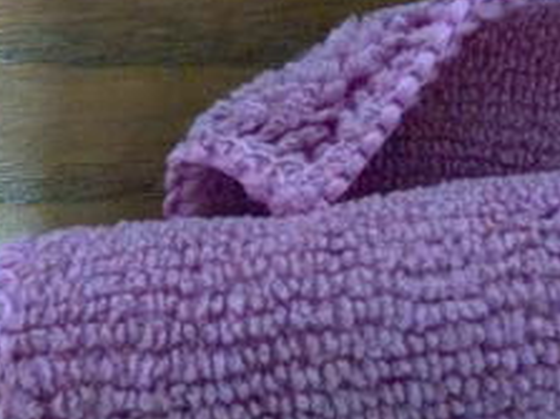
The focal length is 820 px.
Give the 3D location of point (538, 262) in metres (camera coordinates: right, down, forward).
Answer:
(0.022, 0.004, 0.067)

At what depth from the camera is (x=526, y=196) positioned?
0.226 ft

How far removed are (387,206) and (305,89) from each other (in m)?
0.014

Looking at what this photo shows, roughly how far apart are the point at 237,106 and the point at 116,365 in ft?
0.087

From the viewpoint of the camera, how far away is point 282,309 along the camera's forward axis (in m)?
0.068

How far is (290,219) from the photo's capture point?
71mm

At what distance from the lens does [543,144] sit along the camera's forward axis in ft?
0.266

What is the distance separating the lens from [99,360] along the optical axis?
69mm

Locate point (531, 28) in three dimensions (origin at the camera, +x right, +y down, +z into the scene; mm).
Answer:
(25, -18, 78)

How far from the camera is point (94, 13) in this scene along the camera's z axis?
0.273ft

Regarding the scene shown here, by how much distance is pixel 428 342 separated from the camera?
6.7 centimetres

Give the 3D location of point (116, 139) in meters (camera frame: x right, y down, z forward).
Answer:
(-0.017, -0.007, 0.086)

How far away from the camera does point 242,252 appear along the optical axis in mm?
70

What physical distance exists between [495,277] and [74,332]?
0.116 feet

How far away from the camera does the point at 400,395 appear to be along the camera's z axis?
0.067 metres

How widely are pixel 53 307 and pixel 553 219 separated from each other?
0.140 feet

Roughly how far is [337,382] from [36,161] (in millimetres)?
41
